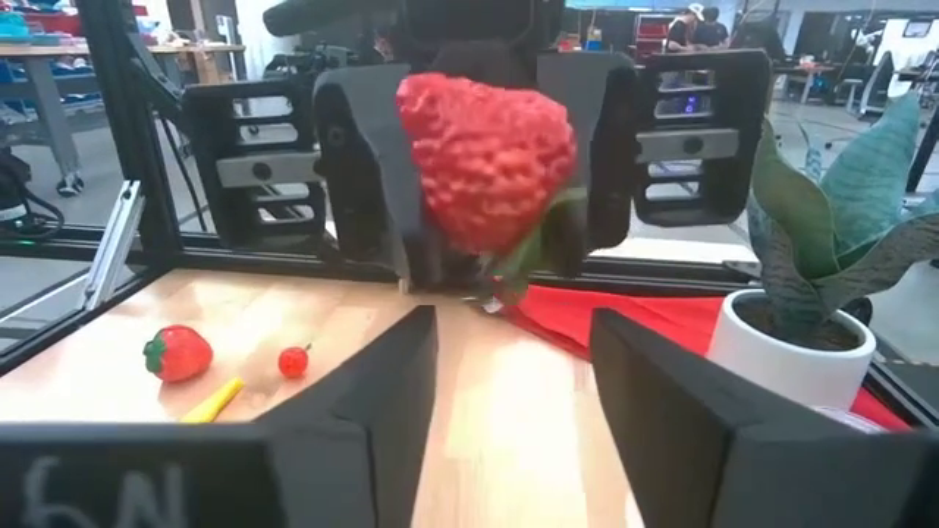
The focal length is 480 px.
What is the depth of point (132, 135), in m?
0.518
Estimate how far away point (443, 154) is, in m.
0.084
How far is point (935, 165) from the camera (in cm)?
319.4
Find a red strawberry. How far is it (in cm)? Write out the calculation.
Location: (493, 145)
Opposite edges: (474, 82), (521, 241)
Apparent size = sqrt((521 - 474)^2 + (241 - 82)^2) = 166 px
Actual size ≈ 3.1 cm
Distance from the camera = focal length * actual size / apparent size = 480 * 3.1 / 166 = 9.0 cm
